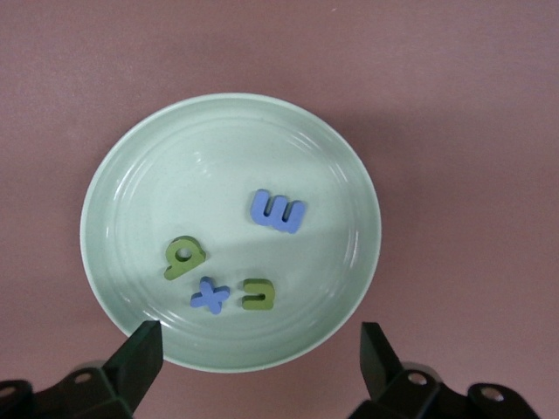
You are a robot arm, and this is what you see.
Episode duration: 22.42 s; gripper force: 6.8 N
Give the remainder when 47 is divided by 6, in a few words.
The remainder is 5
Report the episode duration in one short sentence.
The episode duration is 22.42 s.
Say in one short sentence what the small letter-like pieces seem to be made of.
They seem to be made of foam or plastic.
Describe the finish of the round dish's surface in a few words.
Plain, smooth and glossy
When you look at this photo, can you tell me which of the two, the surface at (x=72, y=87) or the surface at (x=160, y=273), is positioned farther away from the camera that took it?
The surface at (x=160, y=273) sits farther back.
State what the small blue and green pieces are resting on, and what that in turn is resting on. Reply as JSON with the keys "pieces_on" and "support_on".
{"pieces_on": "plate", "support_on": "pink surface"}
